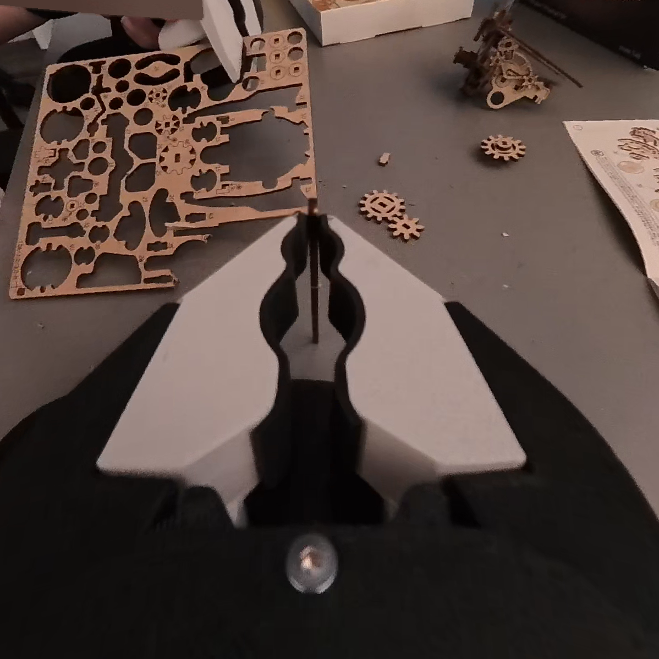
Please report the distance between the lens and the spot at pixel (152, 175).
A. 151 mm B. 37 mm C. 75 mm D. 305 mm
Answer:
D. 305 mm
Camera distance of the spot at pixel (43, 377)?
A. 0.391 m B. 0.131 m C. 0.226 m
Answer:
C. 0.226 m
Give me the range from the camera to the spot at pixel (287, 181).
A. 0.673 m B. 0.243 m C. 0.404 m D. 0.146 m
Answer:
B. 0.243 m
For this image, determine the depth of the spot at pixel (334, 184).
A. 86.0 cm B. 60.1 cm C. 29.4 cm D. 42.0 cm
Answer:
C. 29.4 cm
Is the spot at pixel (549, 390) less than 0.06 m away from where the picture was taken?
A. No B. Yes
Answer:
A. No
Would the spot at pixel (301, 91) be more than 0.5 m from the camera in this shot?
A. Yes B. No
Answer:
B. No
